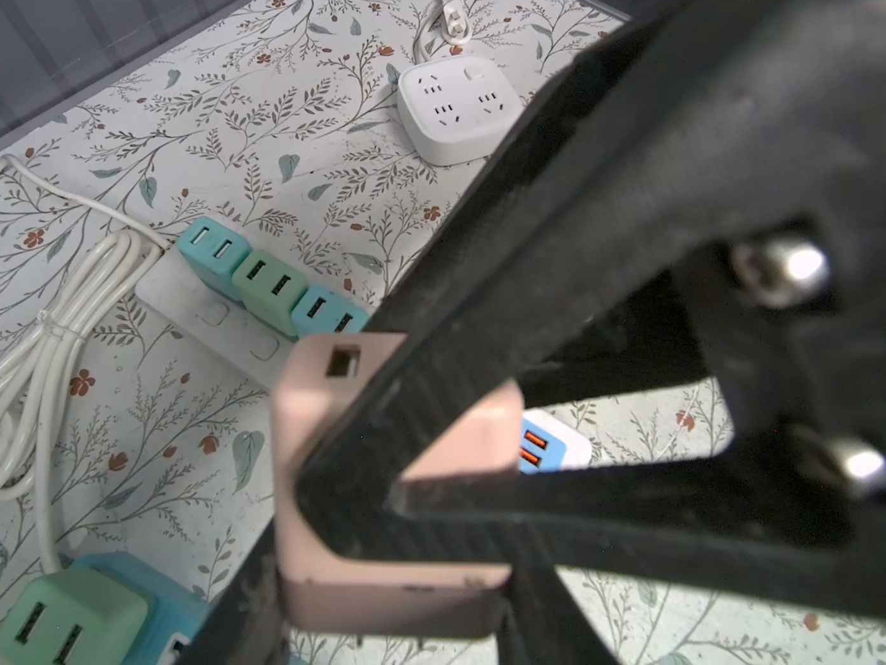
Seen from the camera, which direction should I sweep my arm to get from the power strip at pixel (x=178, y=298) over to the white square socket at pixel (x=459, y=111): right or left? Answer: Right.
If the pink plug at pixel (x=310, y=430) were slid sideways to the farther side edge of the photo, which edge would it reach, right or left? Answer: Right.
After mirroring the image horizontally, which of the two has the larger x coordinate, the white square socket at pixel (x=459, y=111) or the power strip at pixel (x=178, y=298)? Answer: The power strip.
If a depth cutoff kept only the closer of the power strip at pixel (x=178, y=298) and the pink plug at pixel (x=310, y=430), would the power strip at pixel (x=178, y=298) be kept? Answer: No.
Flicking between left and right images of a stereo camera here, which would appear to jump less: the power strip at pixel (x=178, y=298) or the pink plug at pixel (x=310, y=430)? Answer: The power strip.
